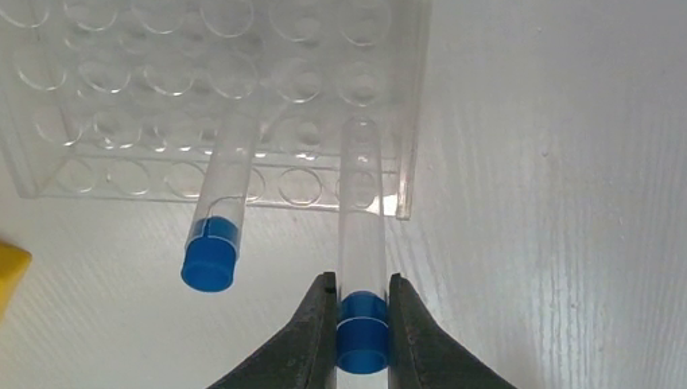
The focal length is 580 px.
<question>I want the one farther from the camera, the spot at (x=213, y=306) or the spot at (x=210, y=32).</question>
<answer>The spot at (x=213, y=306)</answer>
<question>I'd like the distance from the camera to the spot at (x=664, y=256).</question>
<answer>~24 cm</answer>
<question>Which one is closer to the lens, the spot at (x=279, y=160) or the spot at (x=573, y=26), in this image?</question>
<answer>The spot at (x=573, y=26)</answer>
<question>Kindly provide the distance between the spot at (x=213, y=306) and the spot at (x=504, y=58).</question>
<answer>~17 cm</answer>
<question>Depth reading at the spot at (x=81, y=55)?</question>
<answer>~20 cm</answer>
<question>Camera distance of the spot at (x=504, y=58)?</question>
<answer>~20 cm</answer>
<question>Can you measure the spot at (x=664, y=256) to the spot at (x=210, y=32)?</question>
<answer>~20 cm</answer>
